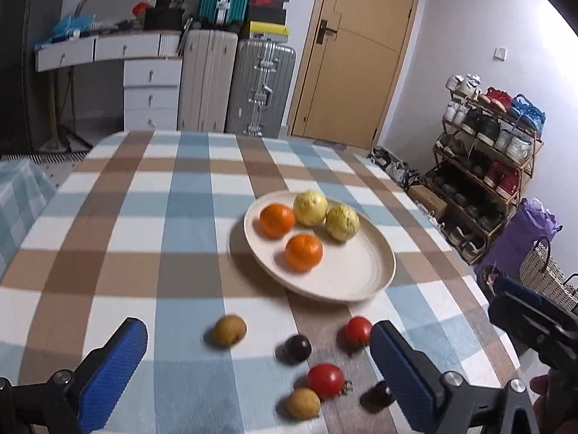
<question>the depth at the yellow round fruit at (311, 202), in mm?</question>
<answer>roughly 336 mm</answer>
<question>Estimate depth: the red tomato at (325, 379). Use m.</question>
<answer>roughly 0.182 m</answer>
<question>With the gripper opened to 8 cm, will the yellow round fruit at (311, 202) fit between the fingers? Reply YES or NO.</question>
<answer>YES</answer>
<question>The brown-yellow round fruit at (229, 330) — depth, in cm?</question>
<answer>roughly 20.6 cm</answer>
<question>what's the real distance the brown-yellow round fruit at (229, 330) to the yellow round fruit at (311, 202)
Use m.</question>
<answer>roughly 0.201 m</answer>
